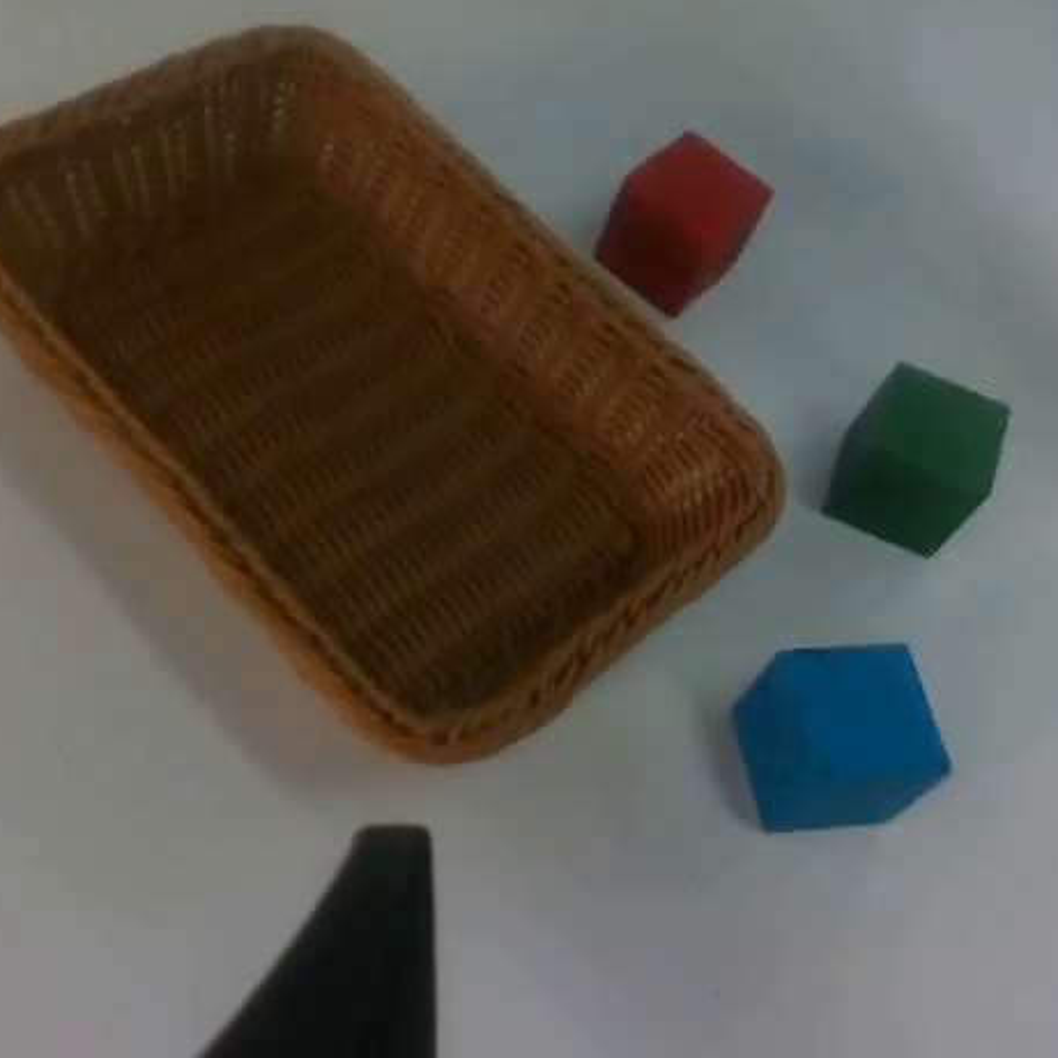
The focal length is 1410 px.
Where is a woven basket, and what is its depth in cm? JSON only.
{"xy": [419, 435], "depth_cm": 55.4}
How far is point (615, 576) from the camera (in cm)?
53.5
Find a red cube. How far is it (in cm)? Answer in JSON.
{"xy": [688, 205], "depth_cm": 59.8}
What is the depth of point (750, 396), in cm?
61.7
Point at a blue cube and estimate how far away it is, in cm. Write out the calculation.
Location: (842, 748)
Edge pixels: (746, 763), (927, 709)
Size in the image = √((927 - 746)² + (763 - 709)²) = 189 px
True size ≈ 6.6 cm
Distance = focal length · true size / size in the image = 1410 · 6.6 / 189 = 49.2 cm
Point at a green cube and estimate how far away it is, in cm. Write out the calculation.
Location: (918, 454)
Edge pixels: (887, 538), (950, 383)
Size in the image = √((950 - 887)² + (538 - 383)²) = 167 px
True size ≈ 6.7 cm
Distance = focal length · true size / size in the image = 1410 · 6.7 / 167 = 56.6 cm
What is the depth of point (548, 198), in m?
0.656
